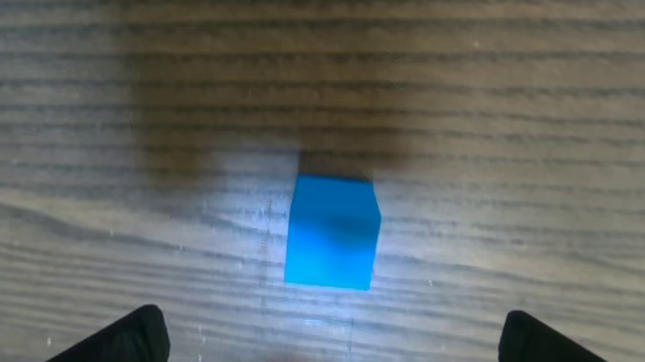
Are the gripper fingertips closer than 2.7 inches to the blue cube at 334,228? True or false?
True
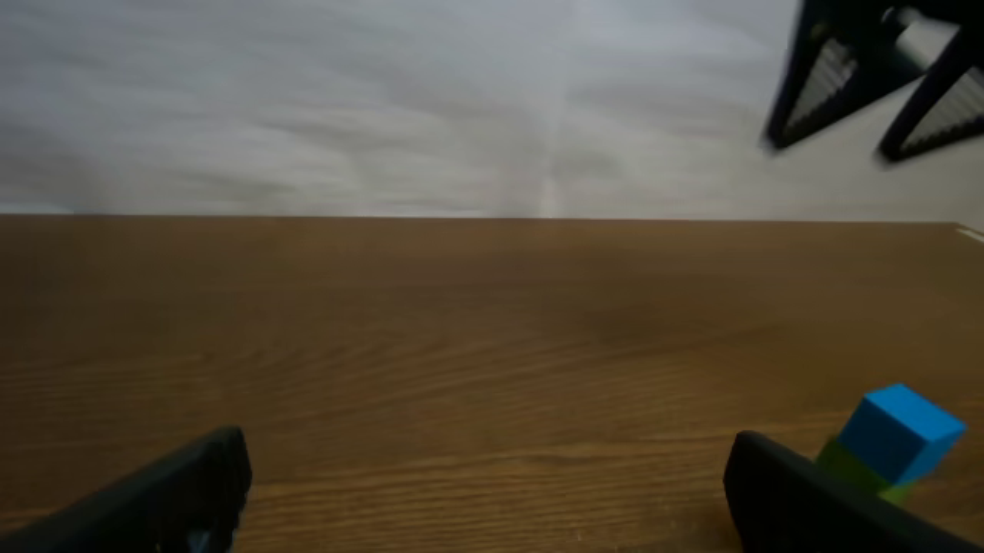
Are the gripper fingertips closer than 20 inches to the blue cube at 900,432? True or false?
True
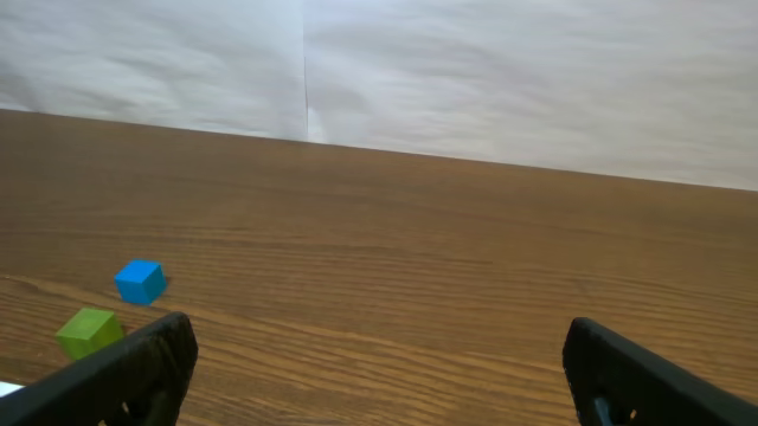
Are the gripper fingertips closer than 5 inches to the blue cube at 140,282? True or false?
False
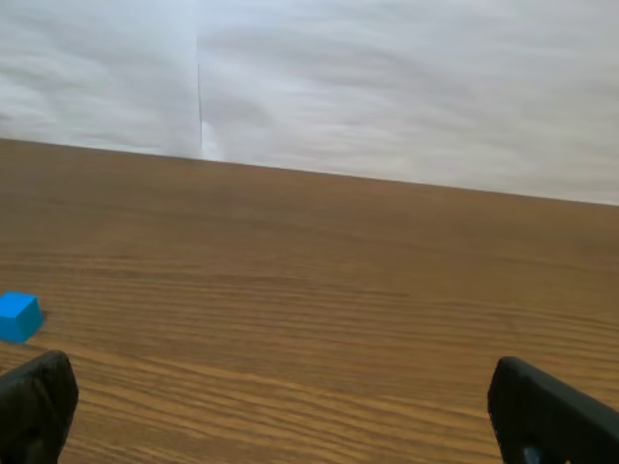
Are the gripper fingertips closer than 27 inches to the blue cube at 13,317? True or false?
True
